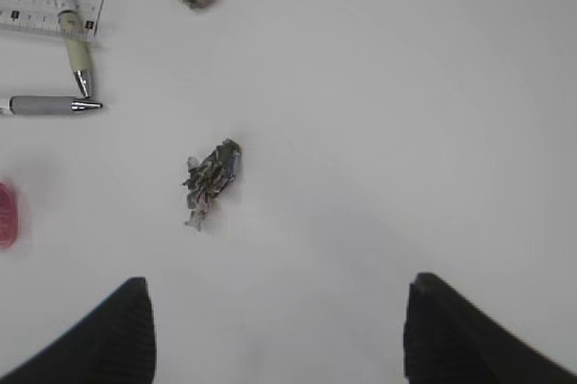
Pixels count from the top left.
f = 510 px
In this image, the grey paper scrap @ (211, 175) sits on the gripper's left.
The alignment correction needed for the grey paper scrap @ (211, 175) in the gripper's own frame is 3.4 cm to the left and 4.4 cm down.
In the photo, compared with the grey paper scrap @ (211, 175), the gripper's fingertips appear lower.
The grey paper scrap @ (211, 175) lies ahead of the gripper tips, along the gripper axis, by 17.0 cm.
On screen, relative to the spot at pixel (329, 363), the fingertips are higher.
